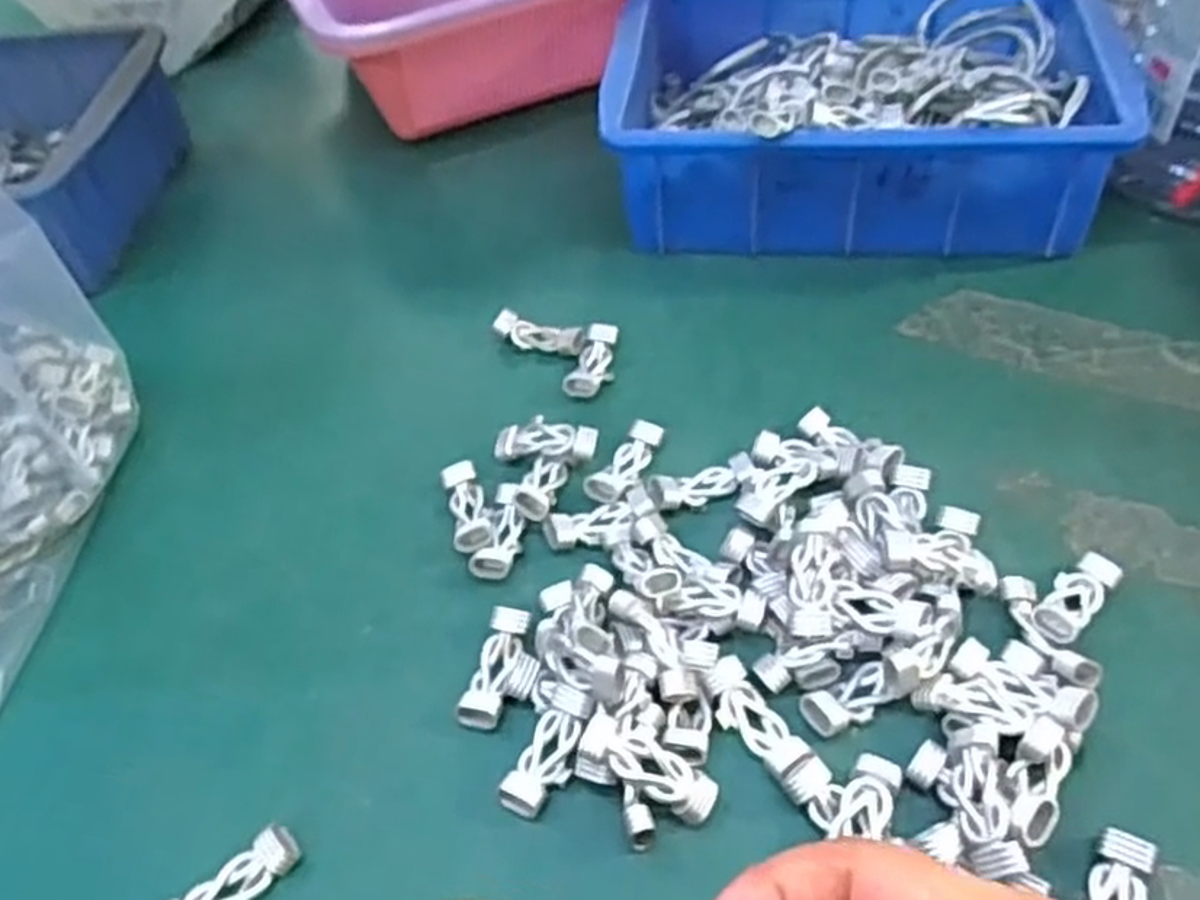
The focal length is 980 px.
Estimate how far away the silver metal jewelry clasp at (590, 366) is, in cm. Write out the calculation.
Endpoints: (611, 324), (579, 399)
True span: about 3.7 cm
Span in the image = sqrt((611 - 579)^2 + (399 - 324)^2) = 82 px
Distance = focal length * true span / span in the image = 980 * 3.7 / 82 = 44.2 cm
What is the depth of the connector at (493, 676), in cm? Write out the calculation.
Endpoints: (521, 609), (474, 730)
True span: about 4.6 cm
Span in the image = sqrt((521 - 474)^2 + (730 - 609)^2) = 130 px
Distance = focal length * true span / span in the image = 980 * 4.6 / 130 = 34.7 cm
